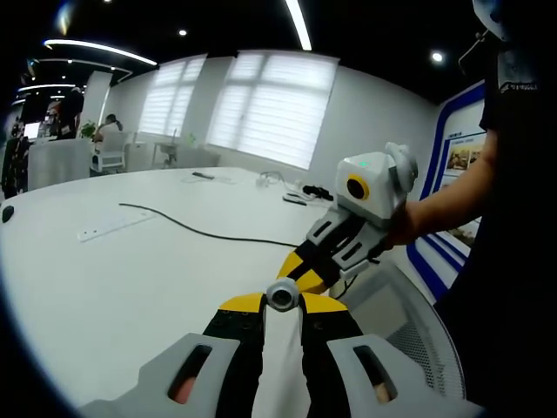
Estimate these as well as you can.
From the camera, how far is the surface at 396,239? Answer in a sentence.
That's 0.21 m.
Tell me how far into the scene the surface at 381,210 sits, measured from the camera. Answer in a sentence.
The camera is 0.16 m from the surface at 381,210.
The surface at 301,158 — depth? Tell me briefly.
Roughly 2.46 m.
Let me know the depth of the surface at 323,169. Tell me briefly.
2.32 m.
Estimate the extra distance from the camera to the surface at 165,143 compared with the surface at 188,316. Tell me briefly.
About 2.49 m.
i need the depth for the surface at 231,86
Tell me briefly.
Looks like 2.54 m.
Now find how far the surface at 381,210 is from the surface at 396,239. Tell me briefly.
Approximately 0.08 m.
